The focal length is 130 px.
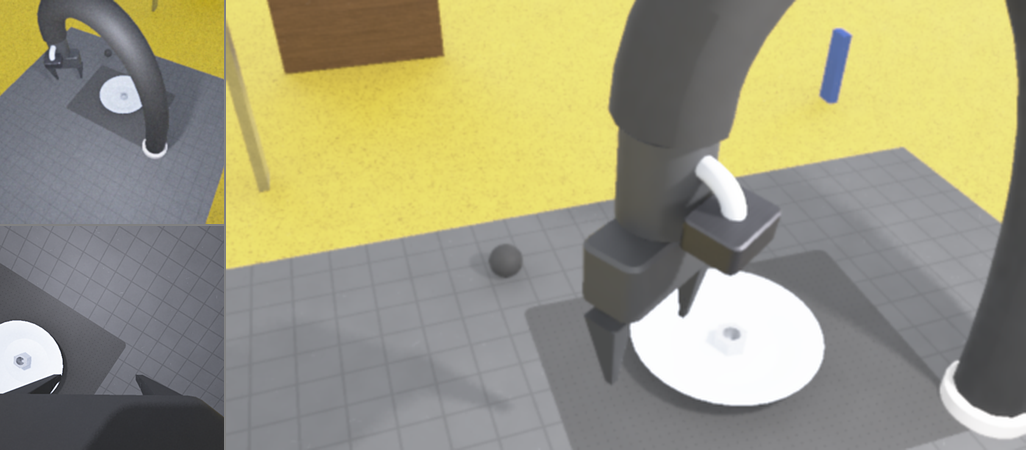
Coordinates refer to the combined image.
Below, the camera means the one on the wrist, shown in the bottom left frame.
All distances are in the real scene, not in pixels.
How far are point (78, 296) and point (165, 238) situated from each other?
0.236 metres

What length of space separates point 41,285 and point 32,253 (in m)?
0.073

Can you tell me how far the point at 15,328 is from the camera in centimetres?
28.7

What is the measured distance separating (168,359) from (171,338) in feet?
0.177

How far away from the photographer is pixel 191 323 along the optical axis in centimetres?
31.2

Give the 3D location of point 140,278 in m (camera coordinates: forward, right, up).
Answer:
(0.298, 0.067, 0.137)

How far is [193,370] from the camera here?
1.065ft

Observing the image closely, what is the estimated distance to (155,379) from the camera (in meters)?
0.325

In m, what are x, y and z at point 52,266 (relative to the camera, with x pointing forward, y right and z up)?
(0.290, -0.141, 0.168)

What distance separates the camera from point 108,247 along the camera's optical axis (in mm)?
288

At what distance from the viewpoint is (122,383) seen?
0.324 metres

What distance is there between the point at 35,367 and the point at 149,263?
0.373 metres

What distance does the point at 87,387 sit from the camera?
0.324 metres

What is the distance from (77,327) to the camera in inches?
12.05

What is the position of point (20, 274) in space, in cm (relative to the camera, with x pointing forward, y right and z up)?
(29.0, -21.9, 15.1)

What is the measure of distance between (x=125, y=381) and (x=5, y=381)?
0.304 metres

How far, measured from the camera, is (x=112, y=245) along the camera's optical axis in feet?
0.945
